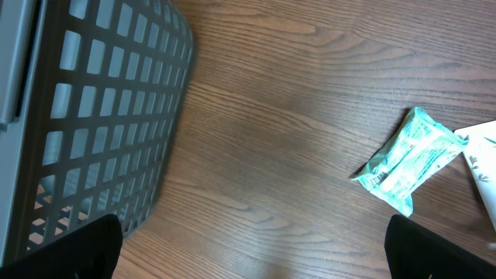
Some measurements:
[request] Give me the side offset to the green packet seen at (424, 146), measured from the fingertips. Round it. Write numbers in words.
[reply] Right by twenty-two centimetres.
[request] How far is the grey plastic lattice basket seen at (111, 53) from where the fingertips are? Round it. Write numbers in words.
[reply] Nineteen centimetres.
[request] I need the approach-axis distance from the fingertips to the green packet. Round it. Write numbers in words.
[reply] Twenty-one centimetres.
